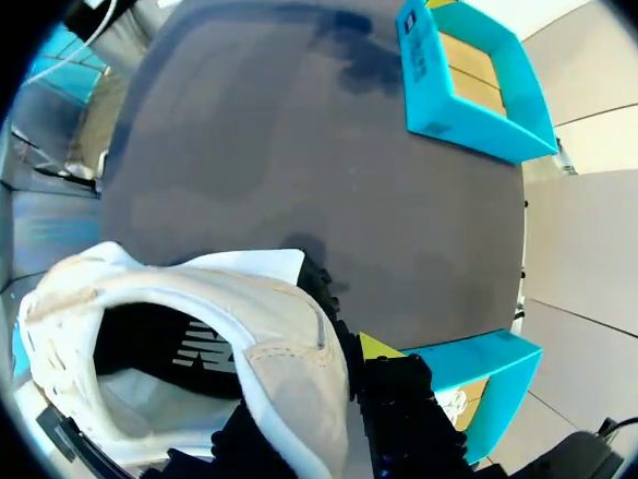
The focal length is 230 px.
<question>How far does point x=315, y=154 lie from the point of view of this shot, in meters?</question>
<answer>0.36</answer>
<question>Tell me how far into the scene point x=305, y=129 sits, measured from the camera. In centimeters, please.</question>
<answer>35</answer>
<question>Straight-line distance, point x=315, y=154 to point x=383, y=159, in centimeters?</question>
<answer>11</answer>
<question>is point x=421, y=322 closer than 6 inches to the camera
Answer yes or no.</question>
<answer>no</answer>
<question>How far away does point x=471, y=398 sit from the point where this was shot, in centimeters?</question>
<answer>39</answer>
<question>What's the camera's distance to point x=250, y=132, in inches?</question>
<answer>14</answer>
